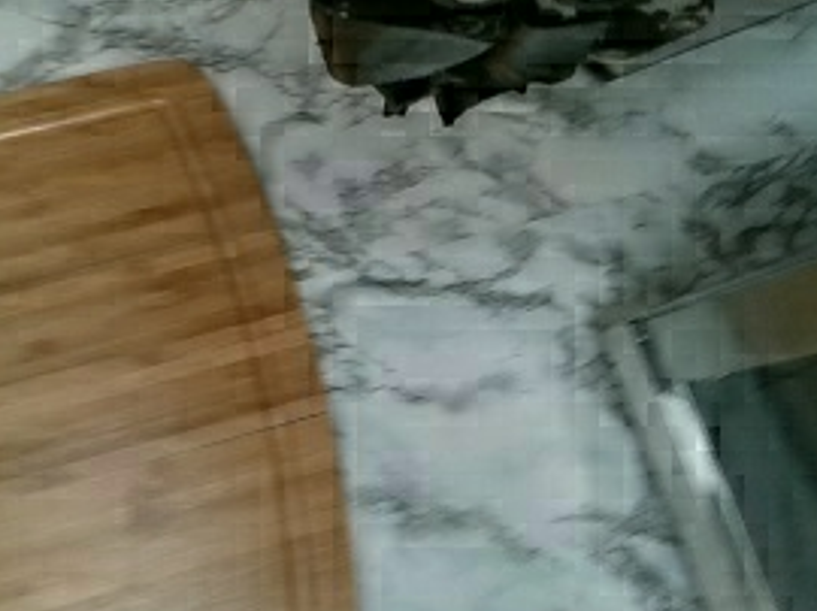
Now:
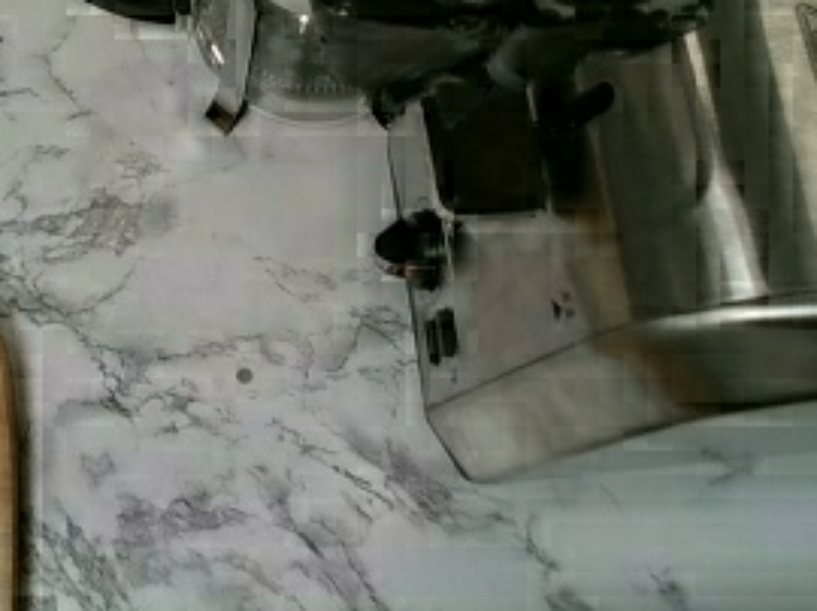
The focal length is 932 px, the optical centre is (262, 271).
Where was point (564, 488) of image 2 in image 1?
[679, 80]
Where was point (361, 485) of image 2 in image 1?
[519, 122]
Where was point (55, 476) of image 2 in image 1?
[279, 181]
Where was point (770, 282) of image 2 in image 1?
out of view
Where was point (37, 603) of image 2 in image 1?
[297, 274]
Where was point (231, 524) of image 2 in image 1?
[426, 178]
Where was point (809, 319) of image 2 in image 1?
out of view
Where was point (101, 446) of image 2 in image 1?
[306, 150]
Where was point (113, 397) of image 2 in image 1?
[302, 111]
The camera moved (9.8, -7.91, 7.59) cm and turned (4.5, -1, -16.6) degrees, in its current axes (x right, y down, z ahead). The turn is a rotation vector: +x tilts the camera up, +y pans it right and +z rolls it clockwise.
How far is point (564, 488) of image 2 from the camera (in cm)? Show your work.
Match in image 1: (679, 80)
Lens distortion: small
With the camera's turn undone = (679, 80) rotated by (-4.5, 1, 16.6) degrees = (722, 282)
Parallax in y = 282 - 488 = -206 px
Pixels from centre = 282 - 271 = 11 px
Depth = (focal length * move down - pixels from centre * move ahead) / parallax = (932 * (-7.91) - 11 * 7.59) / (-206) = (-7372.12 - 83.49) / (-206) = -7455.61 / (-206) = 36.2 cm
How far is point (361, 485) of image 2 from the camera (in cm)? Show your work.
Match in image 1: (519, 122)
Lens distortion: small
With the camera's turn undone = (519, 122) rotated by (-4.5, 1, 16.6) degrees = (556, 276)
Parallax in y = 276 - 485 = -209 px
Pixels from centre = 276 - 271 = 5 px
Depth = (focal length * move down - pixels from centre * move ahead) / parallax = (932 * (-7.91) - 5 * 7.59) / (-209) = (-7372.12 - 37.95) / (-209) = -7410.07 / (-209) = 35.5 cm
